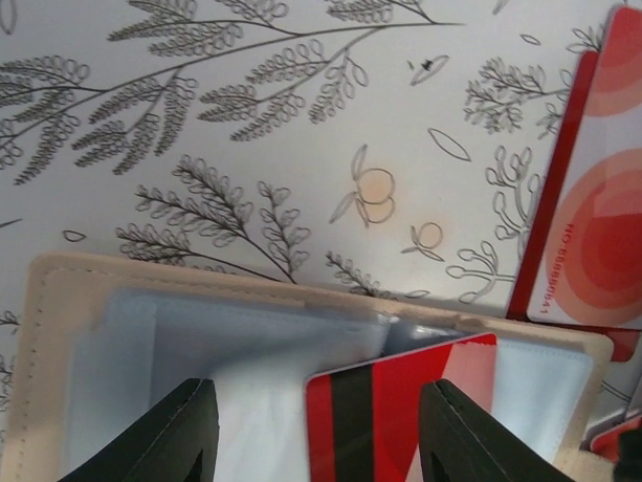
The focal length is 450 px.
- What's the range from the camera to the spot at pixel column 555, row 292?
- around 13.2cm
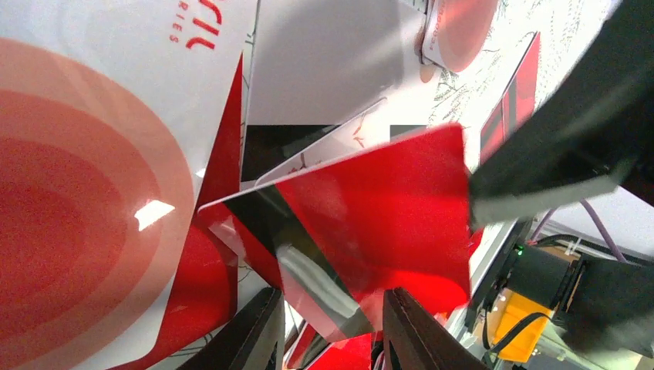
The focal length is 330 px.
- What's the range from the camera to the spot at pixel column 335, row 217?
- around 7.3cm
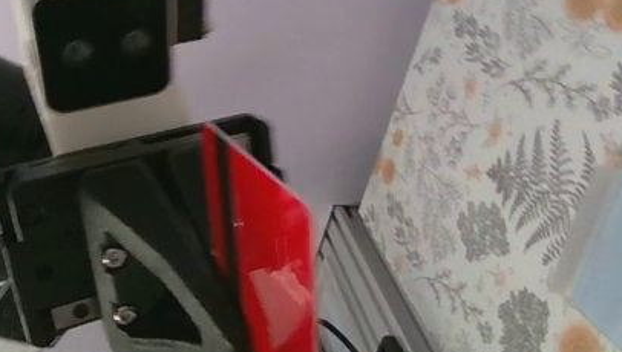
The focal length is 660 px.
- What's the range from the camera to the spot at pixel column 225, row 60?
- around 69.7cm
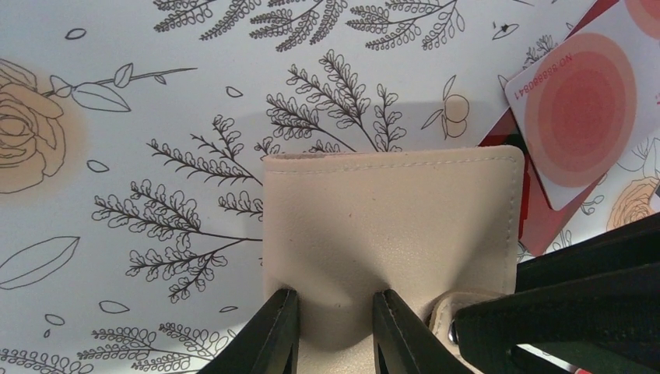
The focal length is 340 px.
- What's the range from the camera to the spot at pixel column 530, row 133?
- around 11.6cm
